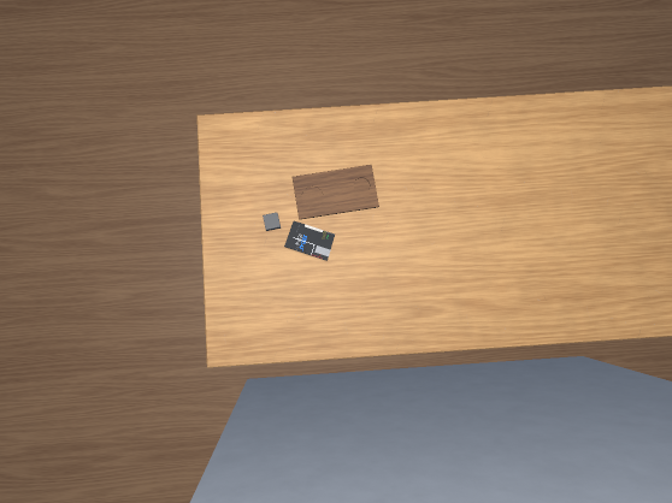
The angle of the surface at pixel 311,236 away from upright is 64°.
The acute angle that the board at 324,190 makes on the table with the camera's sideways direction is 9°.
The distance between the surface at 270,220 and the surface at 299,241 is 69 millimetres.
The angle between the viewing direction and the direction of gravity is 5°.
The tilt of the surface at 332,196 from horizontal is 0°.
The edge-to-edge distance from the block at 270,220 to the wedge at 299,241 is 19 millimetres.
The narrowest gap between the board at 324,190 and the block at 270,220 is 39 millimetres.
